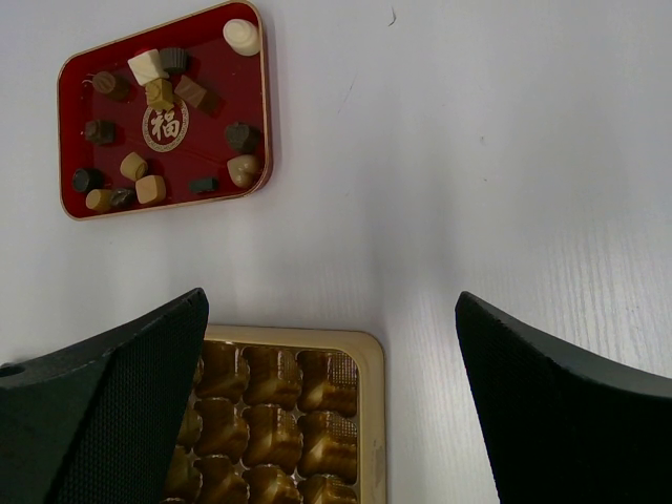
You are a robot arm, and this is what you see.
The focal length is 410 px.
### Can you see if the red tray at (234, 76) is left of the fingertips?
yes

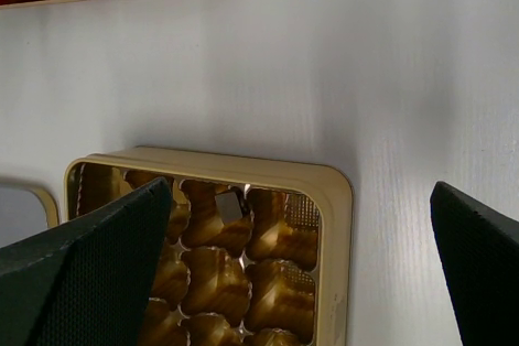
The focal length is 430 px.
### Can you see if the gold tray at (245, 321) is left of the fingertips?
yes

